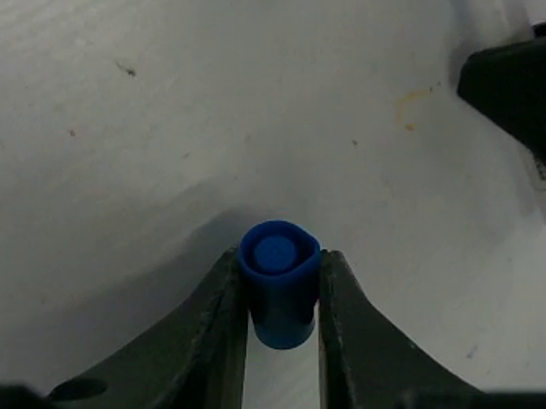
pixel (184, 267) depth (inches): 6
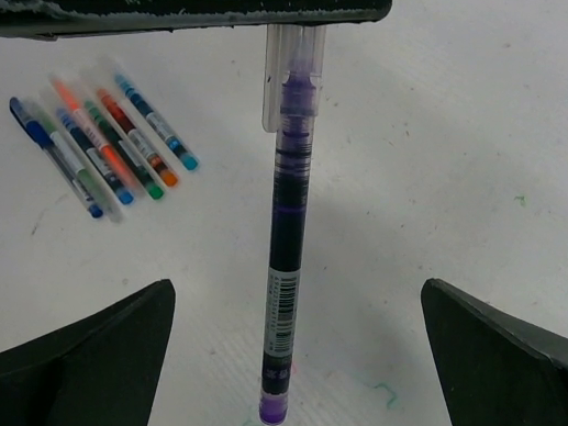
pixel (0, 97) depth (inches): 16
